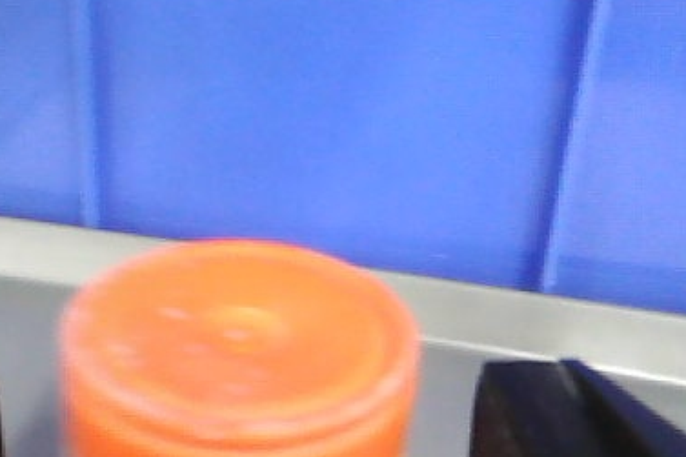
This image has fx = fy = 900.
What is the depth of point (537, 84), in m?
0.239
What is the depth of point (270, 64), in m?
0.252
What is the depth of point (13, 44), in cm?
26.5
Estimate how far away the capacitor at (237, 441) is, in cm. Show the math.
Physical size ≈ 4.1 cm
Opposite edges: (68, 441), (404, 441)
Apparent size = 404 − 68 = 336 px
Depth = focal length × physical size / apparent size = 900 × 4.1 / 336 = 11.0 cm
